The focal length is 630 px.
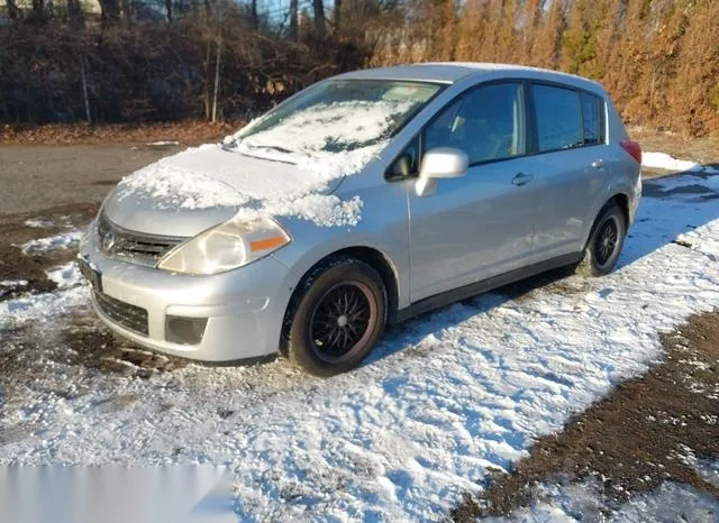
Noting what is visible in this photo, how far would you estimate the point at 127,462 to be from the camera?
9.29ft

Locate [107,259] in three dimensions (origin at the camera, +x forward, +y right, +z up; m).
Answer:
(3.44, -1.38, 0.01)

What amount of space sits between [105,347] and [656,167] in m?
10.7

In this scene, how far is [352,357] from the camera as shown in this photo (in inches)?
145

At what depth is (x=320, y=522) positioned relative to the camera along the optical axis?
98.9 inches

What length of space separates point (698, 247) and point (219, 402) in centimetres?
530

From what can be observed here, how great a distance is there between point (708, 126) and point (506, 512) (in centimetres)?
1458

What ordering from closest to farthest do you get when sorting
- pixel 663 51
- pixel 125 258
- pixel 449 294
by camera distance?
pixel 125 258 → pixel 449 294 → pixel 663 51

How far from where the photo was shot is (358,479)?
2770mm

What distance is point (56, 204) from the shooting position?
750 centimetres

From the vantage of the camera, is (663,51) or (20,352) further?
(663,51)

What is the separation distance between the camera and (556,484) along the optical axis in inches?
110

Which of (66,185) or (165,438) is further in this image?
(66,185)

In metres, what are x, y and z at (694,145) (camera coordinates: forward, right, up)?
(13.85, 7.36, 2.55)

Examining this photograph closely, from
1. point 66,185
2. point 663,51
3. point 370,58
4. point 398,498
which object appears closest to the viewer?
point 398,498

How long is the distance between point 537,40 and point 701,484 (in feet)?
55.6

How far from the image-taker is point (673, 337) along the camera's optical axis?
435 cm

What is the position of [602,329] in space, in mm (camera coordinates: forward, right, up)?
(4414, 1702, -476)

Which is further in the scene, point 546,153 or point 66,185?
point 66,185

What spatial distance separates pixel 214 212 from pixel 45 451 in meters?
1.36

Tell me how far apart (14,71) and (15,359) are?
11.9 meters

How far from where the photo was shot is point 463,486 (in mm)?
2752

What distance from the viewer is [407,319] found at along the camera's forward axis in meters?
4.05
